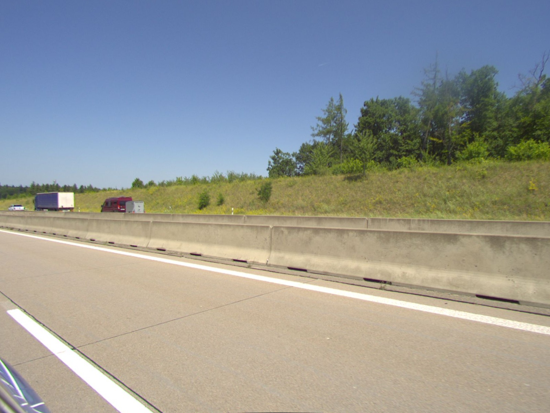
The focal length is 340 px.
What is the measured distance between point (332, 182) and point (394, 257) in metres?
36.6

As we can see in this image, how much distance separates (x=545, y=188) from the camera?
1041 inches

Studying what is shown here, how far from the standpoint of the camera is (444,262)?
5908mm

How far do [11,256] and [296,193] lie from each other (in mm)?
34560

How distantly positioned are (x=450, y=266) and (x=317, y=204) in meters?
33.2

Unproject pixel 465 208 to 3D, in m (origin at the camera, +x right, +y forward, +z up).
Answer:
(15.73, 27.98, -0.16)

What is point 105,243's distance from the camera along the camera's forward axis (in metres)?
14.2

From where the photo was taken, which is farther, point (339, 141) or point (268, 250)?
point (339, 141)

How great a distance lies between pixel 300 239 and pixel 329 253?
33.8 inches

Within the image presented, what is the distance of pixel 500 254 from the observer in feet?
17.6

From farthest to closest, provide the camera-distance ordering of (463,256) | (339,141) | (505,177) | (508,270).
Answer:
(339,141)
(505,177)
(463,256)
(508,270)

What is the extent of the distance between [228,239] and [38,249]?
8.65 metres

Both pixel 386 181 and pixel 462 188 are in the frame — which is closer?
pixel 462 188

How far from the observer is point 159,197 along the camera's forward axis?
6800cm

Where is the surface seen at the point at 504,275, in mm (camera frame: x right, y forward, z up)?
(3587, 5305, -1048)

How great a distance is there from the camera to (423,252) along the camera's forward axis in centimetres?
614

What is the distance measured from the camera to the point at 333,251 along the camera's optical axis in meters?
7.46

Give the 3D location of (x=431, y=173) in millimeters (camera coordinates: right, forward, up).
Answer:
(16087, 34971, 3327)

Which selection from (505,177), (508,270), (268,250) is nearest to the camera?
(508,270)

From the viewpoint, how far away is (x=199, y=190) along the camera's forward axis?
202 feet

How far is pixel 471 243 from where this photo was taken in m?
5.64

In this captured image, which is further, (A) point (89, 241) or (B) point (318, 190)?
(B) point (318, 190)

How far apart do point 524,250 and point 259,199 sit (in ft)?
140
